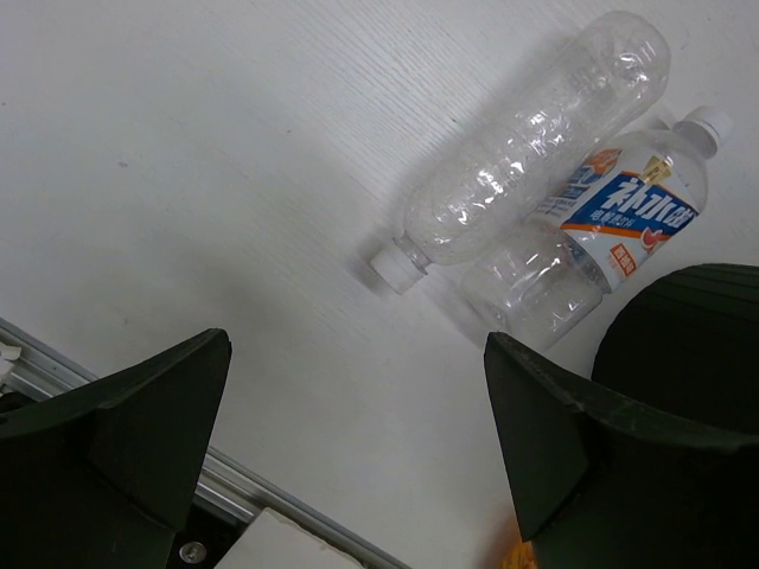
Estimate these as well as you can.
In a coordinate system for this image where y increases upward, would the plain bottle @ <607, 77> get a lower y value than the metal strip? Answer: No.
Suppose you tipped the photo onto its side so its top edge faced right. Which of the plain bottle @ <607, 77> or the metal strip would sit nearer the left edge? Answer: The metal strip.
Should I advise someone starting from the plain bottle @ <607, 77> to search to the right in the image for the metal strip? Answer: No.
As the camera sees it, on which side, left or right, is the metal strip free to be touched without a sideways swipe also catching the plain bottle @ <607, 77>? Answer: Left.
